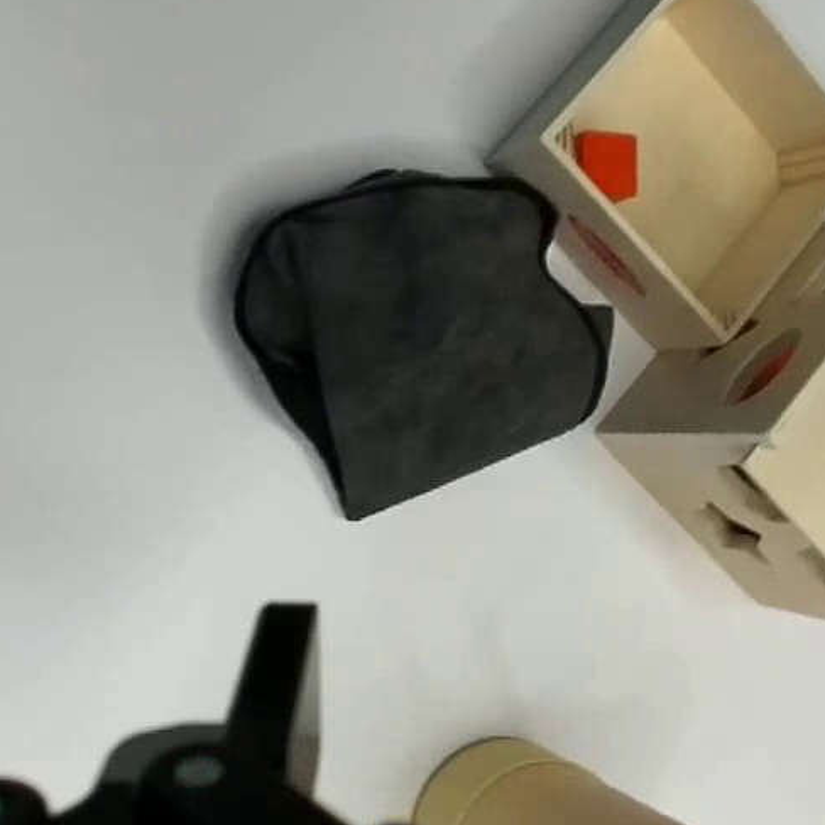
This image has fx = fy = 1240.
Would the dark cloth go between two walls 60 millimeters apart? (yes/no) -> no
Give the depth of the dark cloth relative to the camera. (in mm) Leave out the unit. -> 535
